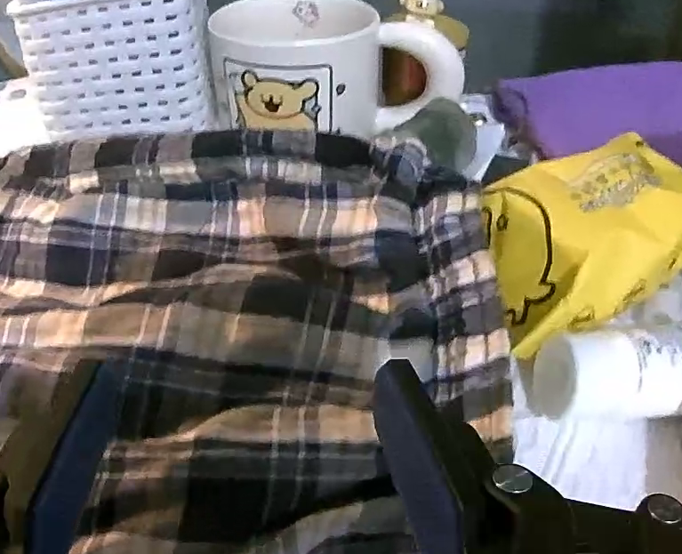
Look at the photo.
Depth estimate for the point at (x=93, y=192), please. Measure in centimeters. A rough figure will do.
21 centimeters
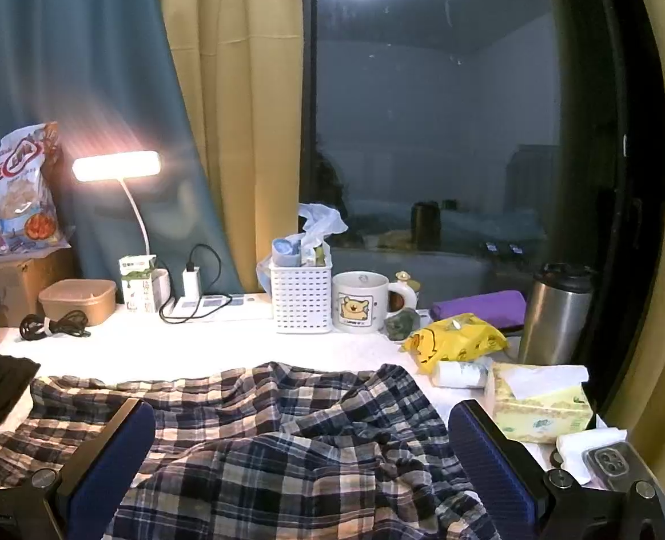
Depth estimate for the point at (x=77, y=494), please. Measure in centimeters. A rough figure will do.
5 centimeters
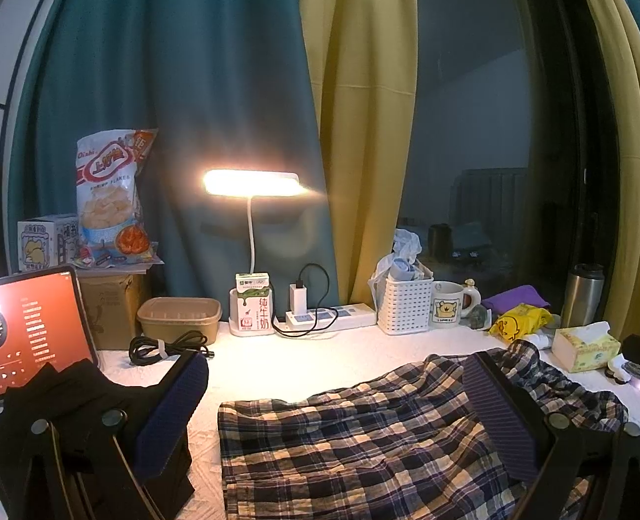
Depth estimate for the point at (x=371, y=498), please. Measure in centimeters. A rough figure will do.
20 centimeters
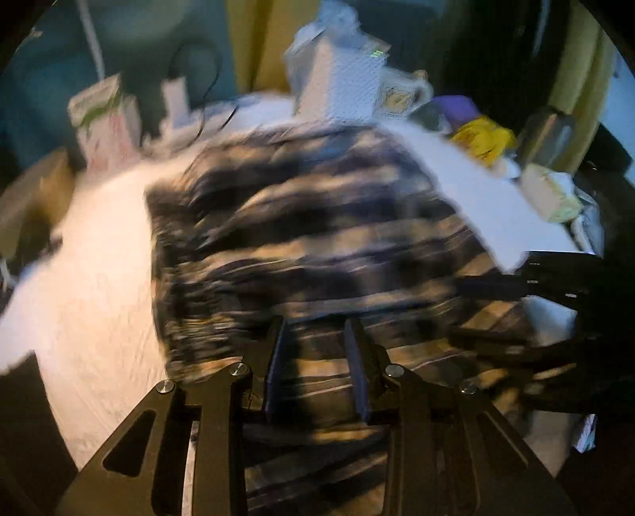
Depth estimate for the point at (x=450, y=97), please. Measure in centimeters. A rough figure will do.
42 centimeters
